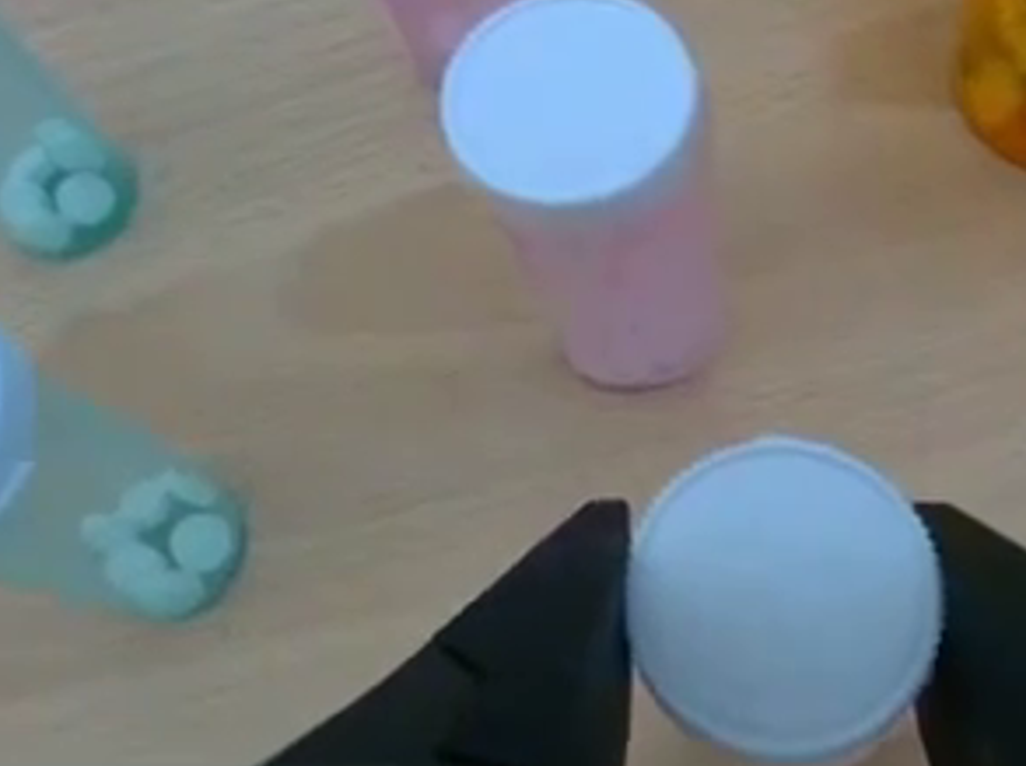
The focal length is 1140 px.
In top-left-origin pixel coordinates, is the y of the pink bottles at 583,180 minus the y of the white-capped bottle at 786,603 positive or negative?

negative

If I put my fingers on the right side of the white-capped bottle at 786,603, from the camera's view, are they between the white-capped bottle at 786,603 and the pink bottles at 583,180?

no

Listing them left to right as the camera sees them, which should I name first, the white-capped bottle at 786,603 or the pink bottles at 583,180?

the pink bottles

